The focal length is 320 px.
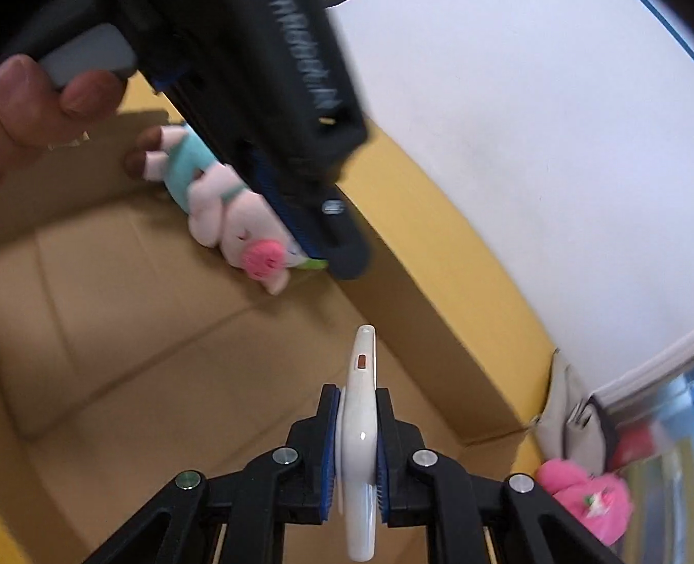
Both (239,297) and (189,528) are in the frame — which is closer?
(189,528)

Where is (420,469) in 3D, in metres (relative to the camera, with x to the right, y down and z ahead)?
(0.019, 0.048, 0.070)

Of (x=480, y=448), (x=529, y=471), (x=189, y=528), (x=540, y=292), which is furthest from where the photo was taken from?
(x=540, y=292)

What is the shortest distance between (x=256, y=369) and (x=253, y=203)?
12.8cm

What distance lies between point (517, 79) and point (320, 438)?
32.38 inches

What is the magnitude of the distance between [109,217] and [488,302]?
60.6cm

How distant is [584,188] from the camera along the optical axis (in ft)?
1.842

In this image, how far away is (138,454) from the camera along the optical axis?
0.149m

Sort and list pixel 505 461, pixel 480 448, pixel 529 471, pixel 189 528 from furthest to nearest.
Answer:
pixel 529 471 > pixel 480 448 > pixel 505 461 > pixel 189 528

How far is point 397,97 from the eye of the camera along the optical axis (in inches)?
29.43

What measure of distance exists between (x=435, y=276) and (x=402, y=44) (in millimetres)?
665

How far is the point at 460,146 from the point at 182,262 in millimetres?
704

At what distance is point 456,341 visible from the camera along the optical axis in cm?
27.7

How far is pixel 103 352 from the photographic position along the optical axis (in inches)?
6.68

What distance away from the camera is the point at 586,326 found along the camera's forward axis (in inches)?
25.69

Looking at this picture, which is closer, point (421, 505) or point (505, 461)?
point (421, 505)

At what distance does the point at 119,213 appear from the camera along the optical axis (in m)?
0.231

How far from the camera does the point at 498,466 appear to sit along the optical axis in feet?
0.768

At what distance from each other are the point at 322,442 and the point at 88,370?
0.186m

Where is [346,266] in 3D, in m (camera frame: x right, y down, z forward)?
(0.000, -0.007, 0.132)

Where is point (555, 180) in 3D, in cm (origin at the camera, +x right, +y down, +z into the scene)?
(48.5, -25.0, 60.0)

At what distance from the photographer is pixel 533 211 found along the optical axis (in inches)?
25.90

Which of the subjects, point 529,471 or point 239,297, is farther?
point 529,471
